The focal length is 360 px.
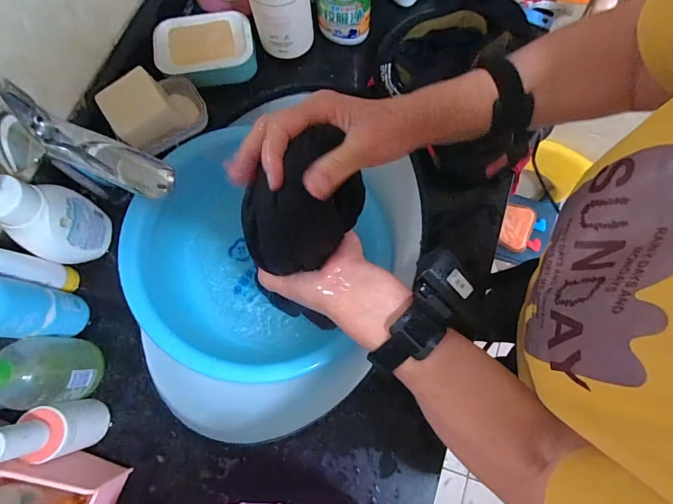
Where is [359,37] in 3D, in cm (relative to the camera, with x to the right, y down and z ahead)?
(3.5, -30.5, 52.9)

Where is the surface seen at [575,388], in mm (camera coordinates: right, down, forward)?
(139, 79, 200)

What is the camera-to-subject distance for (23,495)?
32.2 cm

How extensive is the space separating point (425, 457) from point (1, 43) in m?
0.600

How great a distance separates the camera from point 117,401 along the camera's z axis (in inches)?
16.83

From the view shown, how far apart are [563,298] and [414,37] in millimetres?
345

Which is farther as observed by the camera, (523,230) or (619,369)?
(523,230)

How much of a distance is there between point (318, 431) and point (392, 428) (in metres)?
0.084

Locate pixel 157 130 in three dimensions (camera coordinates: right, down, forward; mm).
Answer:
(-221, -150, 474)

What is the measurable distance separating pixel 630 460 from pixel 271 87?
0.547 meters

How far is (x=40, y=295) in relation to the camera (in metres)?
0.397

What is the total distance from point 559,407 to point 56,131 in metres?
0.482

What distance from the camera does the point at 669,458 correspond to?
13.4cm

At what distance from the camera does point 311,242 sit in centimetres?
29.9

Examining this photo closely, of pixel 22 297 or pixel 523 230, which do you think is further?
pixel 523 230

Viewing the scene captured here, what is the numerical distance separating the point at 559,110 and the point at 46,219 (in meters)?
0.501

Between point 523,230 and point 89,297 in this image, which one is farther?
point 523,230

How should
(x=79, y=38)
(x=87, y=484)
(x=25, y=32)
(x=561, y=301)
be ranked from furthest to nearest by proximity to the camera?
(x=79, y=38) > (x=25, y=32) > (x=87, y=484) > (x=561, y=301)

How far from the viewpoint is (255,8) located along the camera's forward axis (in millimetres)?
468

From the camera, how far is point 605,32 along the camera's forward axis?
0.275 m

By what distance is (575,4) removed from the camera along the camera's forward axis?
0.529 meters

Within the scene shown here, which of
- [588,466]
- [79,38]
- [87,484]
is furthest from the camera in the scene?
[79,38]

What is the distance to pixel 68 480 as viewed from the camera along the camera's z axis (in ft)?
1.137
